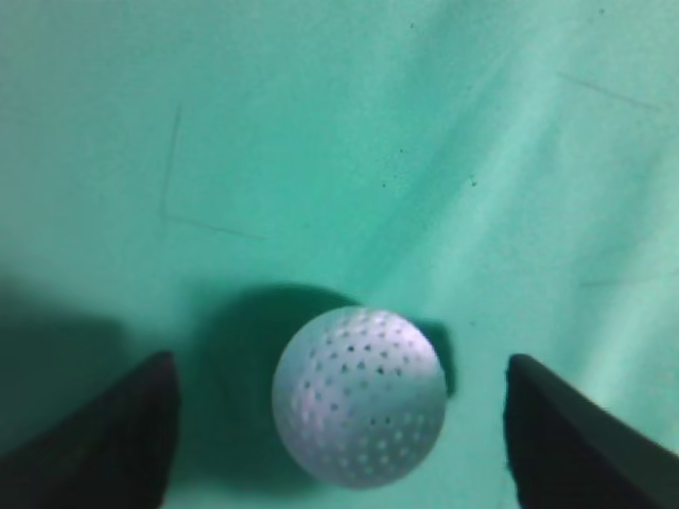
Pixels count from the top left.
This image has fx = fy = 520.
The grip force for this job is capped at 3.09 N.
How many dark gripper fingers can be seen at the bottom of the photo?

Two dark gripper fingers can be seen.

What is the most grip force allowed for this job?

3.09 N

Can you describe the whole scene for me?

A pale, round, ball-like object dotted with small marks sits on a green surface that has a few thin dark lines and specks. Dark, blurry gripper fingers reach in from the lower left and lower right, on either side of it. Soft shadows fall across the green around it.

If I'm looking through this camera, how far away is the ball at x=360, y=396? Roughly is fine.

0.11 m.

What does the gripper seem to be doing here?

It seems to be lining up to pick up a pale ball dotted with small marks.

